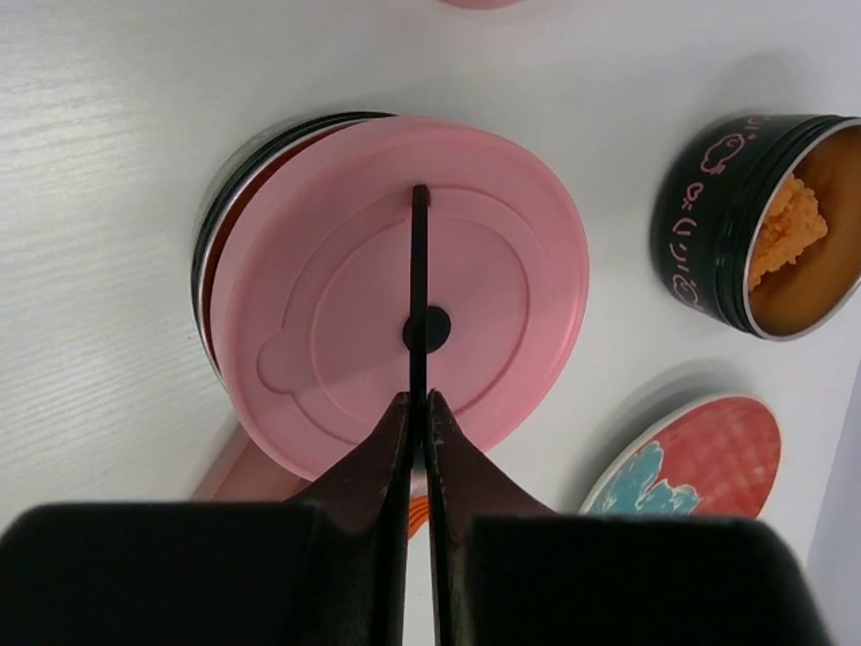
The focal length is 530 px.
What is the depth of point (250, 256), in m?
0.13
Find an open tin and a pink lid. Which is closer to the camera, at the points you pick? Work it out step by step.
Open tin: at (693, 216), depth ≈ 27.4 cm
Pink lid: at (511, 269), depth ≈ 16.8 cm
Comparison: 16.8 < 27.4
Closer to the camera: pink lid
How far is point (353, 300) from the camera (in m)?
0.15
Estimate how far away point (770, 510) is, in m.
0.52
